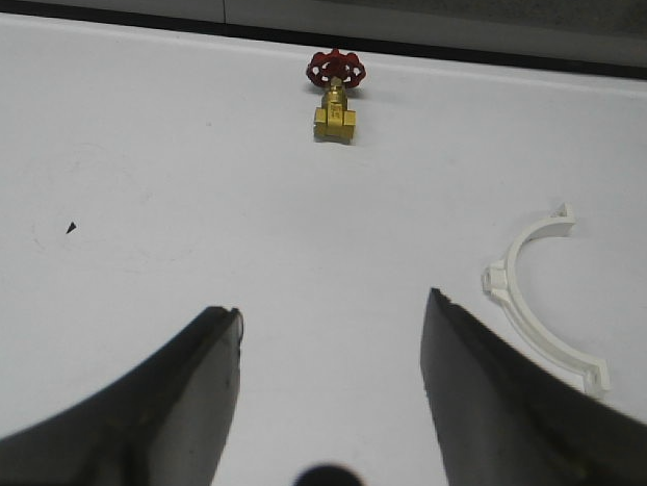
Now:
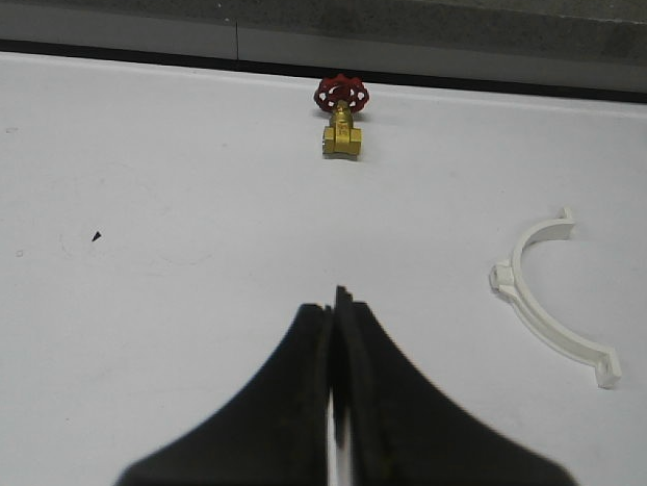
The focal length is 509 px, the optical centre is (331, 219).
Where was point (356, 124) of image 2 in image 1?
[350, 103]
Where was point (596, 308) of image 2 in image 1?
[590, 313]
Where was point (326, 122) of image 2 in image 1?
[318, 100]
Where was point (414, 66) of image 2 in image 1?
[416, 35]
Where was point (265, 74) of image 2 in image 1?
[255, 40]
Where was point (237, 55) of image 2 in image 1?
[224, 18]
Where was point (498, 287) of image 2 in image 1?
[490, 290]
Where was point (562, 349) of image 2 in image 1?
[551, 358]
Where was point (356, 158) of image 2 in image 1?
[349, 142]
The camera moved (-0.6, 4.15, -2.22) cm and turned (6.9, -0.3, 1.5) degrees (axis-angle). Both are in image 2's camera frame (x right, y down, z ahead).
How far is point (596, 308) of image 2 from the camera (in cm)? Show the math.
In image 1: (590, 313)
Lens distortion: small
With the camera's turn undone = (590, 313) rotated by (-6.9, 0.3, -1.5) degrees = (604, 371)
Disparity in y = 371 - 308 = 63 px
Pixels from centre = 371 - 219 = 152 px
Depth = (focal length * move down - pixels from centre * move ahead) / disparity = (509 * 4.15 - 152 * (-2.22)) / 63 = (2112.35 - (-337.44)) / 63 = 2449.79 / 63 = 38.9 cm
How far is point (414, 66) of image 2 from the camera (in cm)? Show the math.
In image 1: (416, 35)
Lens distortion: small
With the camera's turn undone = (416, 35) rotated by (-6.9, 0.3, -1.5) degrees = (412, 100)
Disparity in y = 100 - 66 = 34 px
Pixels from centre = 100 - 219 = -119 px
Depth = (focal length * move down - pixels from centre * move ahead) / disparity = (509 * 4.15 - (-119) * (-2.22)) / 34 = (2112.35 - 264.18) / 34 = 1848.17 / 34 = 54.4 cm
